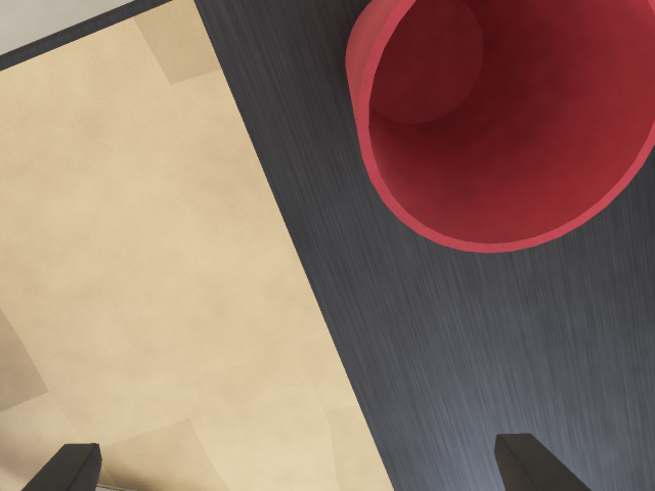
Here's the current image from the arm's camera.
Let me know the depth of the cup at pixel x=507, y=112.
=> 23.4 cm
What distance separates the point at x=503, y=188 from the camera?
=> 20.7 cm
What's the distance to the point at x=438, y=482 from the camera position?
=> 36.2 cm
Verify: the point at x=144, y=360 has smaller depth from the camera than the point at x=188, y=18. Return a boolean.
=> False
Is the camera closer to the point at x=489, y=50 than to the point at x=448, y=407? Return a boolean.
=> True
